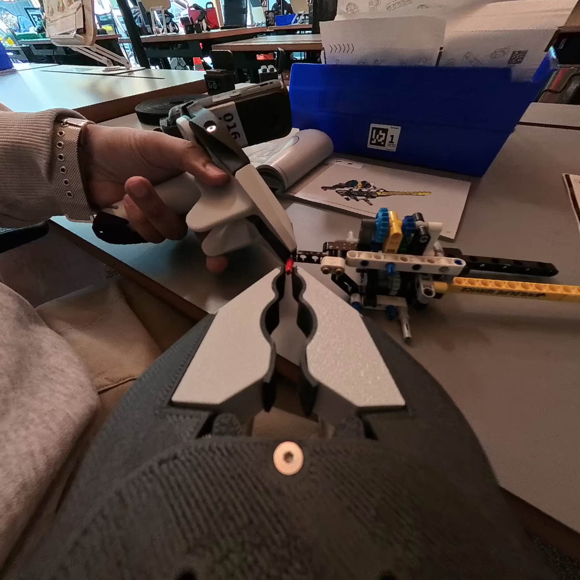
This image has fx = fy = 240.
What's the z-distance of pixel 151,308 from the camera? 238 mm.
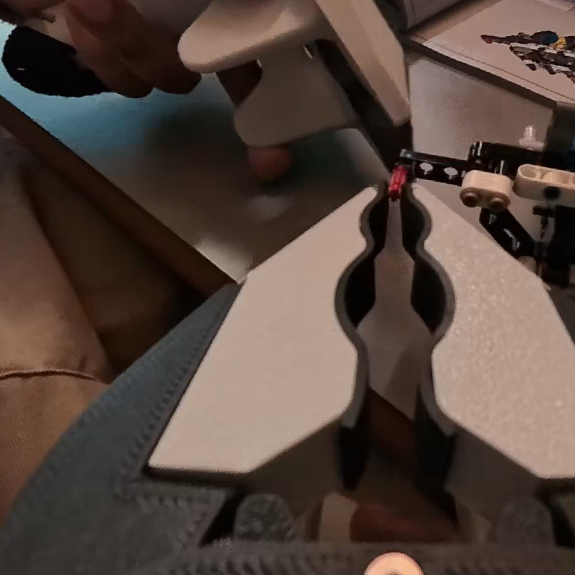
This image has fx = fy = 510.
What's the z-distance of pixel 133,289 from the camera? 247 mm.
